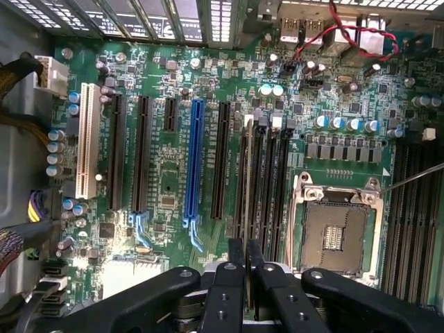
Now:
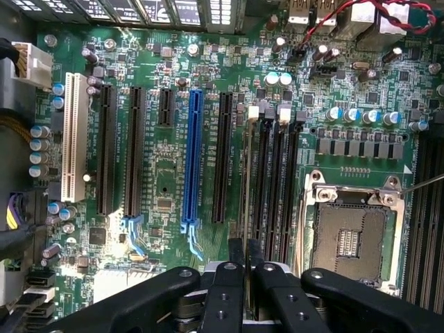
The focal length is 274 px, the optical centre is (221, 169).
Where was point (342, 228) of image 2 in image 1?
[327, 224]
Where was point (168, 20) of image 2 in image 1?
[173, 36]
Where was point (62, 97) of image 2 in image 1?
[78, 104]
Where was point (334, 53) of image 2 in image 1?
[320, 68]
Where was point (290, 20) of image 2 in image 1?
[282, 39]
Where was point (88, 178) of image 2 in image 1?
[100, 177]
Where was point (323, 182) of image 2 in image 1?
[311, 183]
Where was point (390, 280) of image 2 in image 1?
[370, 271]
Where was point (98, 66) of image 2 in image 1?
[110, 76]
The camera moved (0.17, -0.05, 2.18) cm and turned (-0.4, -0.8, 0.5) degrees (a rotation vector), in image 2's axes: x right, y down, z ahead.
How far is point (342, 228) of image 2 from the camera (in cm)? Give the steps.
In image 1: (327, 224)
Lens distortion: small
Without the rotation = (327, 224) rotated by (0.4, 0.8, -0.5) degrees = (332, 221)
Disparity in x = 332 - 342 = -10 px
Pixels from centre = 332 - 221 = 111 px
Depth = (focal length × move right - pixels from centre × move ahead) / disparity = (274 × 0.17 - 111 × 2.18) / (-10) = (46.58 - 241.98) / (-10) = -195.4 / (-10) = 19.5 cm
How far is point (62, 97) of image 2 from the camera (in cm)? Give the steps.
In image 1: (78, 104)
Lens distortion: small
Without the rotation = (78, 104) rotated by (0.4, 0.8, -0.5) degrees = (82, 104)
Disparity in x = 82 - 62 = 20 px
Pixels from centre = 82 - 221 = -139 px
Depth = (focal length × move right - pixels from centre × move ahead) / disparity = (274 × 0.17 - (-139) × 2.18) / 20 = (46.58 - (-303.02)) / 20 = 349.6 / 20 = 17.5 cm
